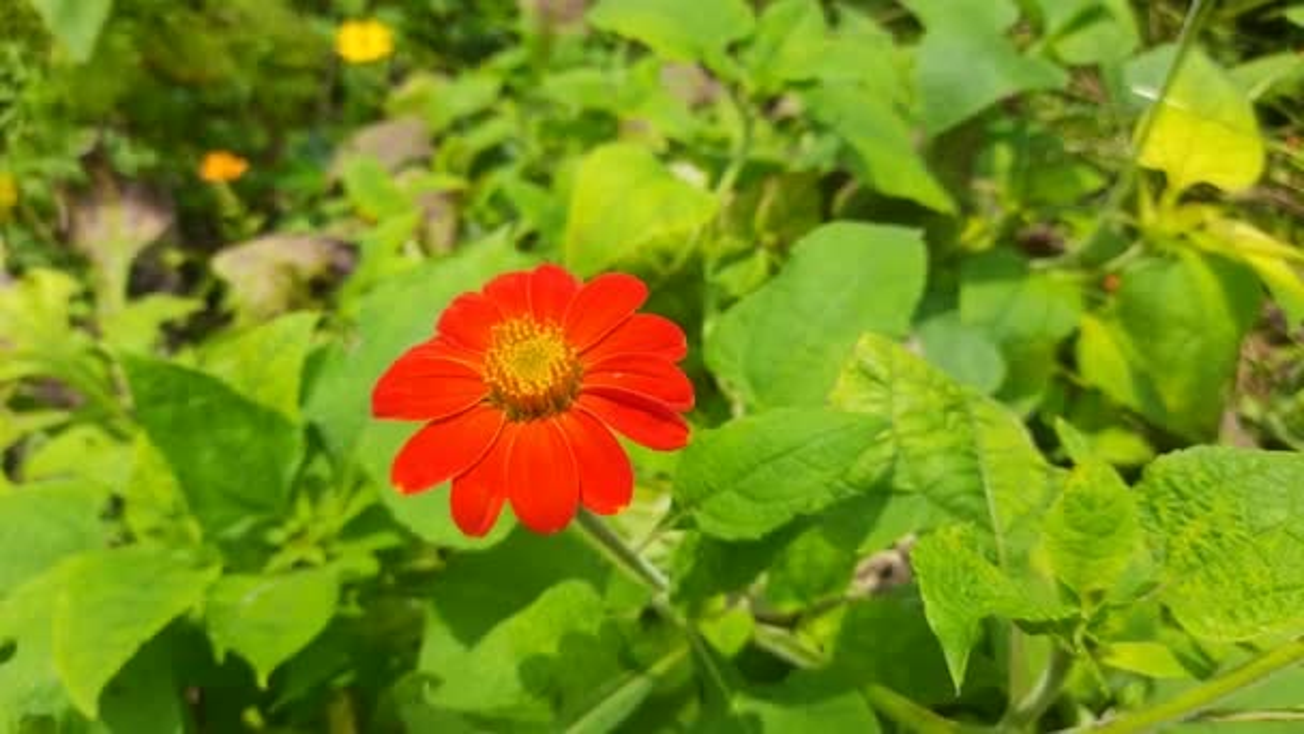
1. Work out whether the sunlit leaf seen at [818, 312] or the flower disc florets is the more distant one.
sunlit leaf
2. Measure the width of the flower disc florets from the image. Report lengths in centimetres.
2.0
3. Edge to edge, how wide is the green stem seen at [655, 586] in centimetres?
0.4
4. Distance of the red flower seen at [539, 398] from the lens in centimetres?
33.5
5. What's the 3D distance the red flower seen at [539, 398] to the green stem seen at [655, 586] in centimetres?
8.2
